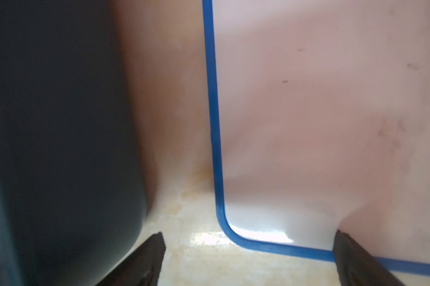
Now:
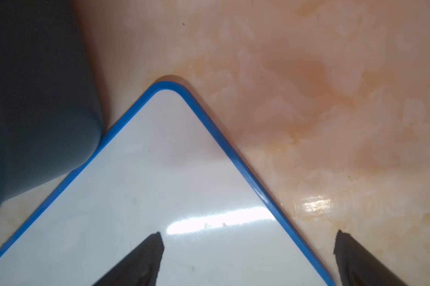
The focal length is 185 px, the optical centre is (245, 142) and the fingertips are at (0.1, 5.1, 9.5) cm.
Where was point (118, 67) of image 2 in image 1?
[165, 154]
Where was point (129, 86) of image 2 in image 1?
[176, 176]
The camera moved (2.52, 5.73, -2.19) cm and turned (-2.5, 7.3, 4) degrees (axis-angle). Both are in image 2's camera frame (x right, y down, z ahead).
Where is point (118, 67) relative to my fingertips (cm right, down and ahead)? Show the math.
Same point in image 1: (165, 154)
Lens distortion: small
Without the rotation = (165, 154) rotated by (2.5, -7.3, -4) degrees = (136, 153)
Shift in y = 153 - 67 = 86 px
Pixels from centre = 153 - 142 = 11 px
Depth = (focal length * move down - pixels from centre * move ahead) / shift = (185 * 5.73 - 11 * (-2.19)) / 86 = (1060.05 - (-24.09)) / 86 = 1084.14 / 86 = 12.6 cm
Right of the camera ≈ -8.7 cm
Down from the camera ≈ -4.8 cm
From the fingertips = (right, down, depth) - fingertips = (-8.7, -4.8, 12.6) - (0.1, 5.1, 9.5) = (-8.8, -9.9, 3.1) cm
If I closed now, would that point be between the fingertips? no
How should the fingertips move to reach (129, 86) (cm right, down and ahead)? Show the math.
Same point in image 1: (176, 176)
Lens distortion: small
Without the rotation = (176, 176) rotated by (2.5, -7.3, -4) degrees = (151, 175)
Shift in y = 175 - 86 = 89 px
Pixels from centre = 175 - 142 = 33 px
Depth = (focal length * move down - pixels from centre * move ahead) / shift = (185 * 5.73 - 33 * (-2.19)) / 89 = (1060.05 - (-72.27)) / 89 = 1132.32 / 89 = 12.7 cm
Right of the camera ≈ -8.0 cm
Down from the camera ≈ -3.6 cm
From the fingertips = (right, down, depth) - fingertips = (-8.0, -3.6, 12.7) - (0.1, 5.1, 9.5) = (-8.1, -8.7, 3.2) cm
If I closed now, would that point be between the fingertips? no
